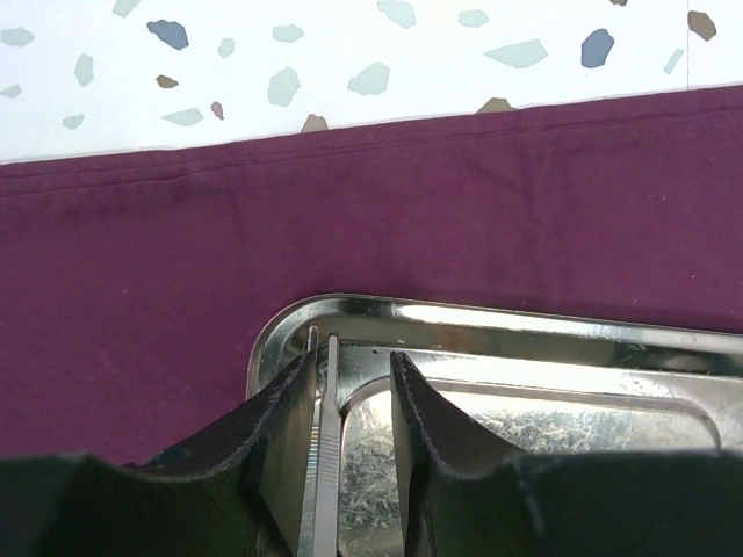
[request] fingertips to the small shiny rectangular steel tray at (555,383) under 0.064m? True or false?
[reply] false
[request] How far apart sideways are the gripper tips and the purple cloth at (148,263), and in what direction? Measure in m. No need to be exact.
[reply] 0.08m left
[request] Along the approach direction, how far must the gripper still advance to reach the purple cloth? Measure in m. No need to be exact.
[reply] 0.04m
